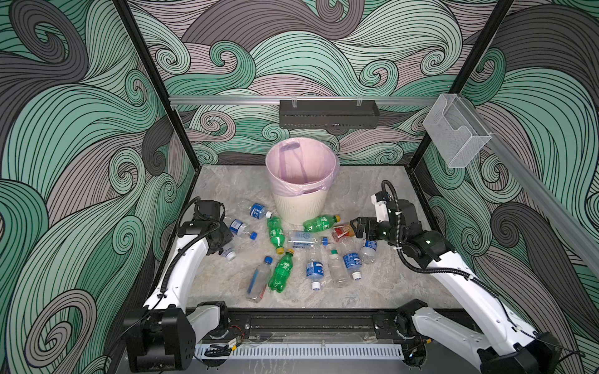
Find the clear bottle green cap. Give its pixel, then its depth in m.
(339, 273), 0.869 m
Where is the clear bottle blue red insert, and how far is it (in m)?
(257, 285), 0.835 m
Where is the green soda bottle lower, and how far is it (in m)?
(283, 270), 0.814 m
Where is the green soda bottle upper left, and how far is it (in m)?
(274, 222), 0.983 m
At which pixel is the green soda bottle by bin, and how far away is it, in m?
(321, 222), 0.946 m
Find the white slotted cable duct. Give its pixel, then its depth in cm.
(270, 351), 71.2 cm
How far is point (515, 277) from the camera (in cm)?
70.2
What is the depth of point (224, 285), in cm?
83.9
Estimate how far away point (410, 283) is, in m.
0.844
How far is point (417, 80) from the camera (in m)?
0.923
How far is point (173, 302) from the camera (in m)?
0.412
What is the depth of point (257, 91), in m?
0.960
